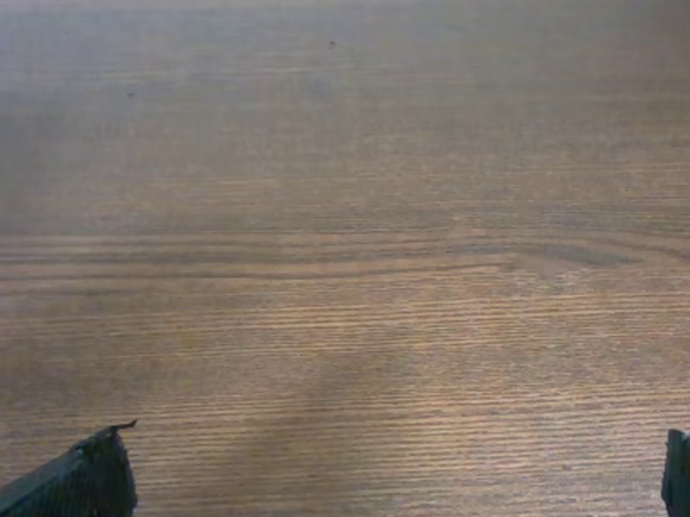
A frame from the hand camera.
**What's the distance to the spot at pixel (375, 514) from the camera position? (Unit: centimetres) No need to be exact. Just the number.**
20

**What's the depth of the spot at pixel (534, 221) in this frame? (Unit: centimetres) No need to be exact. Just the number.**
28

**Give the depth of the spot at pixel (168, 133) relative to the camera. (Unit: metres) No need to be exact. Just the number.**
0.34

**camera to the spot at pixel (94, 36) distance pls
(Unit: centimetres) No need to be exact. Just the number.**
42

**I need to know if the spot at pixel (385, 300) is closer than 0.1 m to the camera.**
No.

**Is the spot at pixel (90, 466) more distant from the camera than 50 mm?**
Yes.

